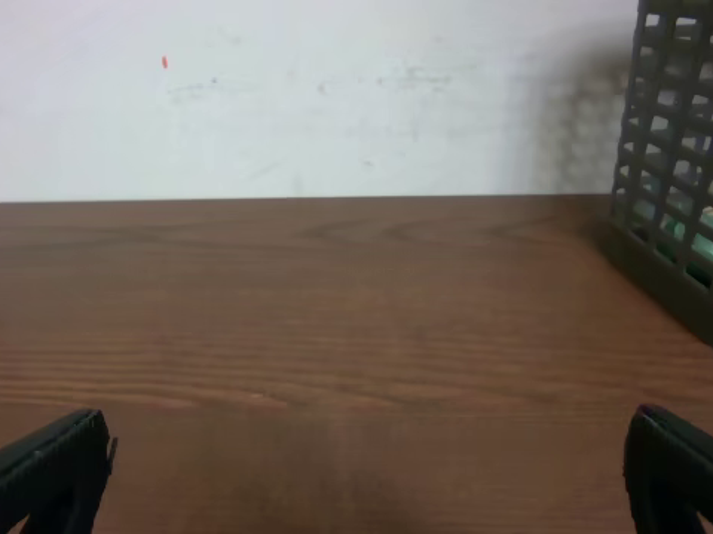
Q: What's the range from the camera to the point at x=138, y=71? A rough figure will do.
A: 53 cm
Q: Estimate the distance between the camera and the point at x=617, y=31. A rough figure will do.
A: 53 cm
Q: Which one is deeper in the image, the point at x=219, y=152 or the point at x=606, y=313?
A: The point at x=219, y=152
